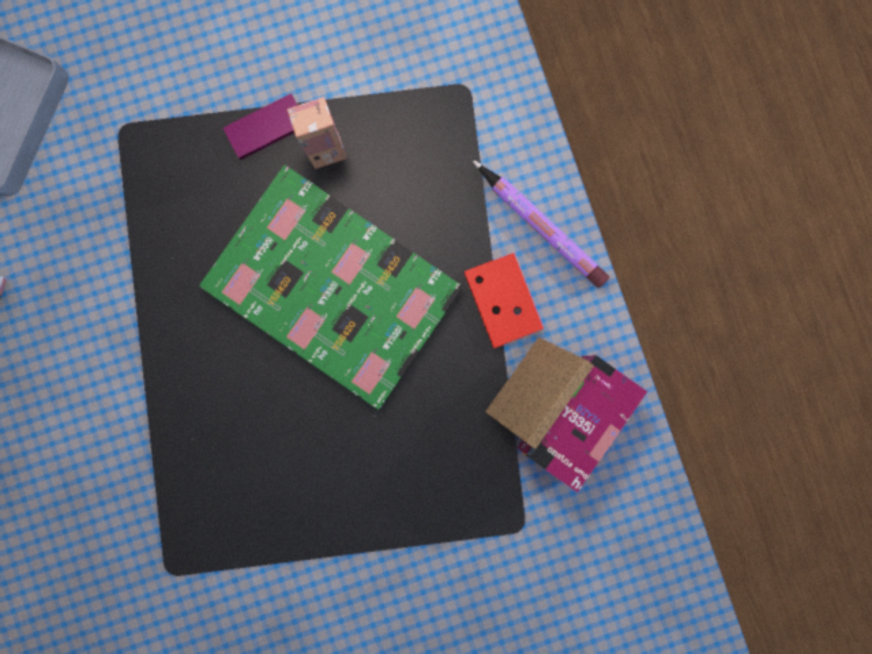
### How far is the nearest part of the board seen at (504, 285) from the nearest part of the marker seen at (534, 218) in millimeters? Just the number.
26

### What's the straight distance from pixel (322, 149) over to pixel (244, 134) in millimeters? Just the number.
84

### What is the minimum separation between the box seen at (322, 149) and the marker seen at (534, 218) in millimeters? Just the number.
106

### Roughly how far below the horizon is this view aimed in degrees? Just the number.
88

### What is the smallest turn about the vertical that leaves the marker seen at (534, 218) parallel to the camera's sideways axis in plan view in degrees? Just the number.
43

